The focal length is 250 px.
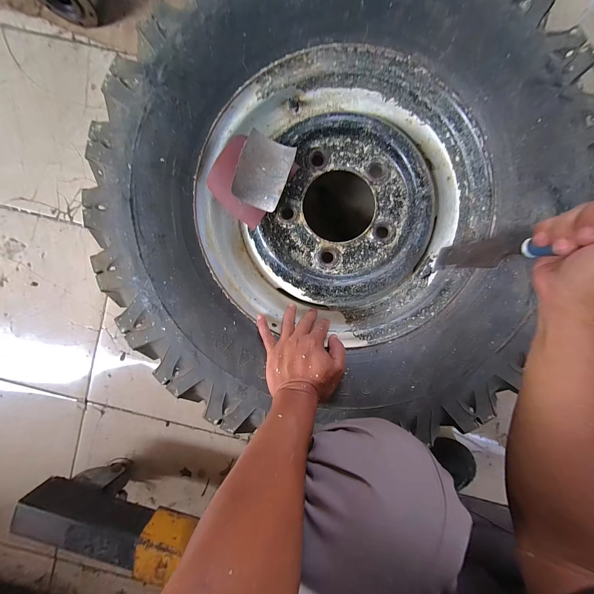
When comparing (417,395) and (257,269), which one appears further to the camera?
(257,269)

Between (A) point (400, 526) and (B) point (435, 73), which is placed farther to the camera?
(B) point (435, 73)

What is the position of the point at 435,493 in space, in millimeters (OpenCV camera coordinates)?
(103, 147, 189)

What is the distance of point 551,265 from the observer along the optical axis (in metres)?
0.22

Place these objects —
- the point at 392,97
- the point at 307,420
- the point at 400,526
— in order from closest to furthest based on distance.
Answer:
the point at 400,526
the point at 307,420
the point at 392,97

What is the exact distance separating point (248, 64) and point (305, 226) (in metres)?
0.24

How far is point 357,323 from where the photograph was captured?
42.7 cm

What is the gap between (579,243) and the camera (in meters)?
0.20

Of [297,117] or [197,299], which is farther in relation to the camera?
[297,117]

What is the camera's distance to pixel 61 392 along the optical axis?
1.948 feet

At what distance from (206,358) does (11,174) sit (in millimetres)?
673

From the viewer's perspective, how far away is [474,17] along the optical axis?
1.105 feet

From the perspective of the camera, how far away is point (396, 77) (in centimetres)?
38.2

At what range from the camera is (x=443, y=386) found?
0.36 metres

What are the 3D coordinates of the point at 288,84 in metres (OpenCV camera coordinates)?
(-0.013, -0.329, 0.391)

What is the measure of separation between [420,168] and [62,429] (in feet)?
3.48

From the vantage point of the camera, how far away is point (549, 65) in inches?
13.09

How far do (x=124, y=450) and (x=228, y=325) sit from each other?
498mm

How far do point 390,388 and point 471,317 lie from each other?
154mm

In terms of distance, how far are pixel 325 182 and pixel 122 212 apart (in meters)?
0.37

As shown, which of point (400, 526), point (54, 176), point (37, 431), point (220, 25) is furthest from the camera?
point (37, 431)

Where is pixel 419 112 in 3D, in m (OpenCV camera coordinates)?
(0.195, -0.294, 0.404)

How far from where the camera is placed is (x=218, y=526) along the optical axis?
153mm
